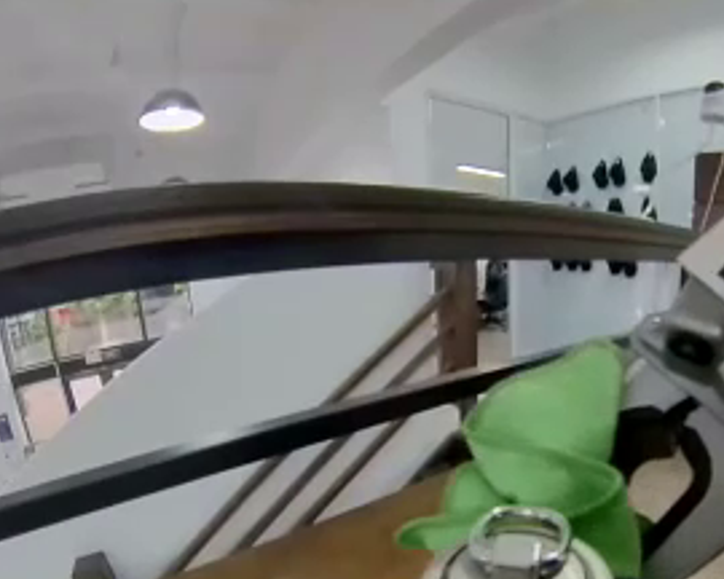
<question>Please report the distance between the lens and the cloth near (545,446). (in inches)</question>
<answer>5.4</answer>
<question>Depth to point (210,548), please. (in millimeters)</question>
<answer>1682</answer>
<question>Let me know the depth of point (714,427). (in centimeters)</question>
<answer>10.6</answer>
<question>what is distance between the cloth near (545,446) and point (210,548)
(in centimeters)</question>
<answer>205.8</answer>
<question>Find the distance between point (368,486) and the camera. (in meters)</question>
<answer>1.994</answer>
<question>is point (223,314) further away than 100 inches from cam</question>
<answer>No.</answer>
